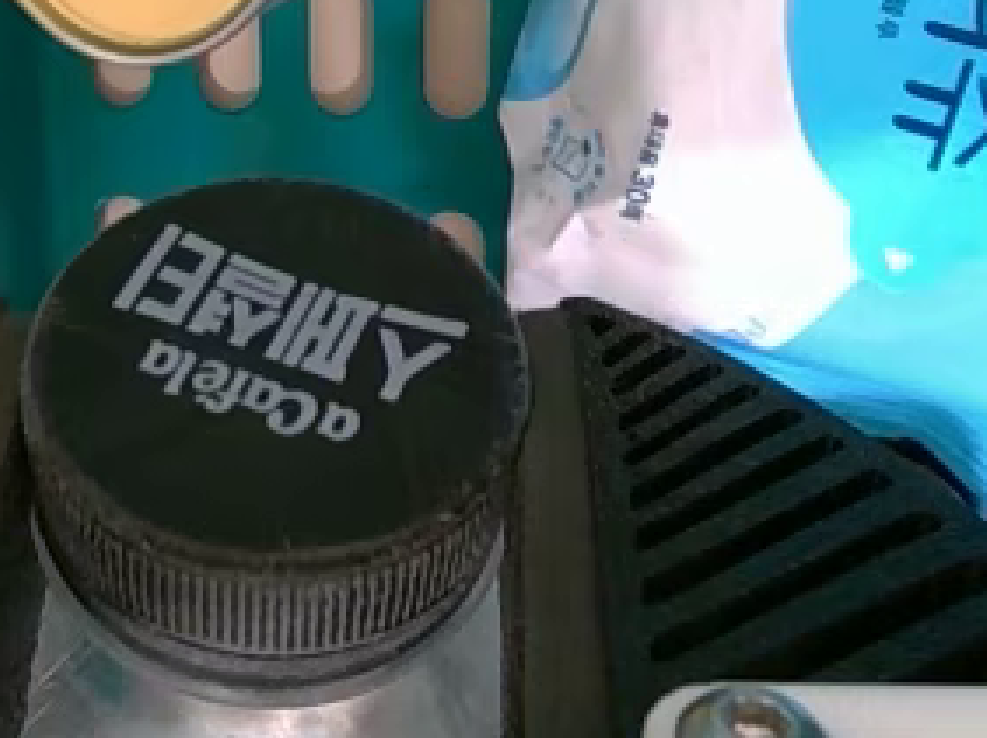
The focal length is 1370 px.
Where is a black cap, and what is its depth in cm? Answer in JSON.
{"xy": [278, 382], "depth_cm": 10.5}
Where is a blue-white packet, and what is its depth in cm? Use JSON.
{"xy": [946, 50], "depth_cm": 15.5}
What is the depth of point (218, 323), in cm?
10.8
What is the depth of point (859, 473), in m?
0.10
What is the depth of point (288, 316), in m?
0.11
